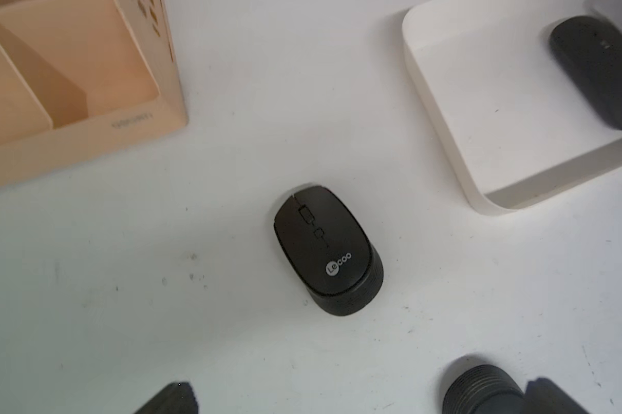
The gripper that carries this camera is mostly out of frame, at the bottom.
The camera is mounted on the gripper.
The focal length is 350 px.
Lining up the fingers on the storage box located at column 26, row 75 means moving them 240 mm left and 52 mm up.
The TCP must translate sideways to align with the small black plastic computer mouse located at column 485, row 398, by 80 mm right.
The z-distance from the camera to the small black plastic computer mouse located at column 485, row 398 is 222 mm.
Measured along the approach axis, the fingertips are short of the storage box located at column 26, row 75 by 196 mm.
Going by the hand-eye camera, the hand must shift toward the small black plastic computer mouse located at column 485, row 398 down.
